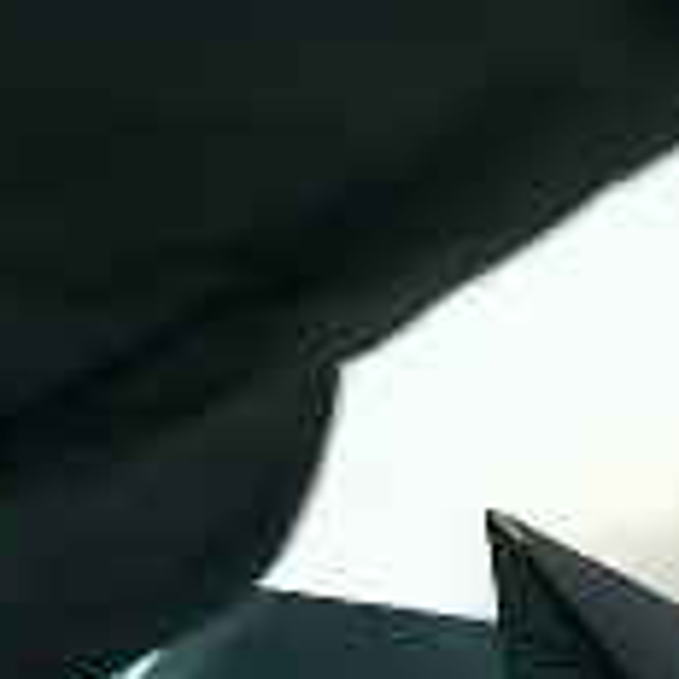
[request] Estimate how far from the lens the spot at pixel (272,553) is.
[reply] roughly 26.8 cm
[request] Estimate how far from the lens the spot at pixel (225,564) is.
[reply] roughly 27.3 cm
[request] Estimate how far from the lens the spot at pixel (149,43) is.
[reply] roughly 23.8 cm
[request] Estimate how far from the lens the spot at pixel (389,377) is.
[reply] roughly 25.4 cm
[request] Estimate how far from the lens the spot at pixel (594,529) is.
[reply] roughly 25.0 cm
